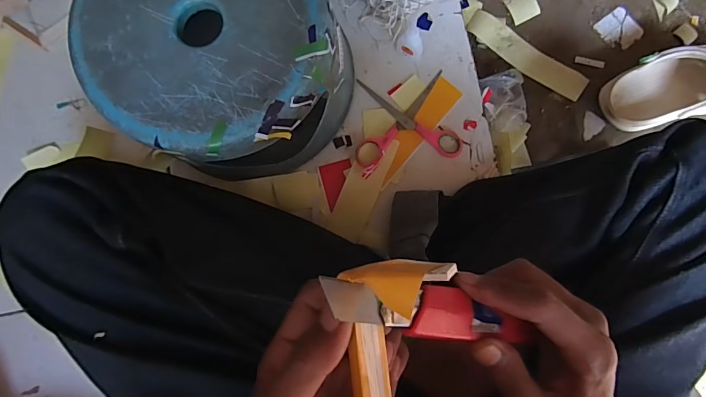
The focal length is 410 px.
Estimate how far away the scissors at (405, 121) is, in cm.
51.3
